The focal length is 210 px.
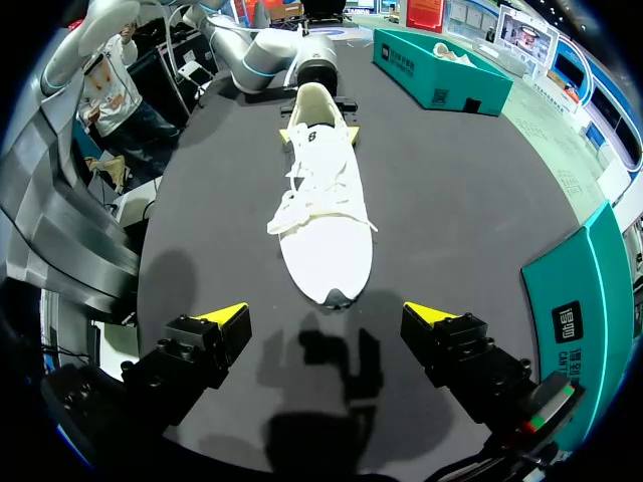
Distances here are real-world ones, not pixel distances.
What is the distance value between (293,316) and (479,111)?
65.0 centimetres

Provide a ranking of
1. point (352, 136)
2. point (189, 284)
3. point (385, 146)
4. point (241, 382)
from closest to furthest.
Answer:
1. point (241, 382)
2. point (189, 284)
3. point (352, 136)
4. point (385, 146)

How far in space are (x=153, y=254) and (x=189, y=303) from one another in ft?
0.43

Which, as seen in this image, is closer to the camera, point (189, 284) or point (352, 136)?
point (189, 284)

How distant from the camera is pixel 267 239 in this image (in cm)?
27.5

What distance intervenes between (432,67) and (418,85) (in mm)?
79

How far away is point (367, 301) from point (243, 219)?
202 mm

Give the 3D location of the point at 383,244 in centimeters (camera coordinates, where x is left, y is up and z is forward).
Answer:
(-7.2, -1.7, 26.1)

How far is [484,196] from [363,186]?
0.22 m

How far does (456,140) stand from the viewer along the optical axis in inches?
13.80

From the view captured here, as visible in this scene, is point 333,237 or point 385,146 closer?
point 333,237

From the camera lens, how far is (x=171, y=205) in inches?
12.62

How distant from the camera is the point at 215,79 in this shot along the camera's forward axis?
2.062ft

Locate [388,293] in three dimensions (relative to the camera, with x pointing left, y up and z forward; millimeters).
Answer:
(-73, -73, 232)

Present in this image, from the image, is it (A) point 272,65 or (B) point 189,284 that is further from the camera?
(A) point 272,65

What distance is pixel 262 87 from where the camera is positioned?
0.42m

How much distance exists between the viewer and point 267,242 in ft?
0.89

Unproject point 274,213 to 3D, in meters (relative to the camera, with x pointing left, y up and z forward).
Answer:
(0.071, 0.025, 0.293)

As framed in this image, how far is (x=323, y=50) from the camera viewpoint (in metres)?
0.33

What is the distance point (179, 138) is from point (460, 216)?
0.67 m

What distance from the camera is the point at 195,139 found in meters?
0.41

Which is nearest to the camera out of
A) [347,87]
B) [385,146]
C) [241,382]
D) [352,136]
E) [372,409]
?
[372,409]

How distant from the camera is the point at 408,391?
0.17 m
